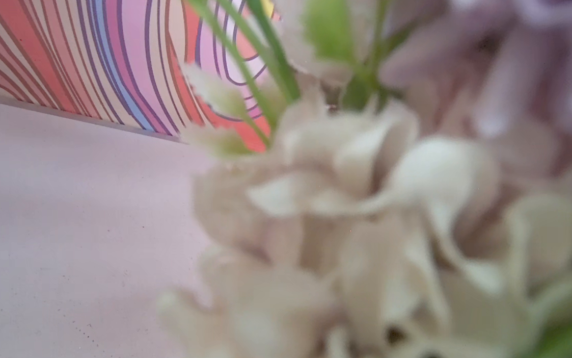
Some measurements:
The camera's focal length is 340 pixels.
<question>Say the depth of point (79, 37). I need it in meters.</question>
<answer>About 0.469 m from the camera.</answer>
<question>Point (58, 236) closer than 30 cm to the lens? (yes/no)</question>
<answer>no</answer>
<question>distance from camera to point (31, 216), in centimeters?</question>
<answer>That's 35.6 cm.</answer>
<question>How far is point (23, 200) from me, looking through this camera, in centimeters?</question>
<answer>I'd say 36.6 cm.</answer>
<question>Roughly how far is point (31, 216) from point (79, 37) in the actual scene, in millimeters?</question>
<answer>Approximately 221 mm.</answer>
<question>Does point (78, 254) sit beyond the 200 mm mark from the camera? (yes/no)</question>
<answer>yes</answer>
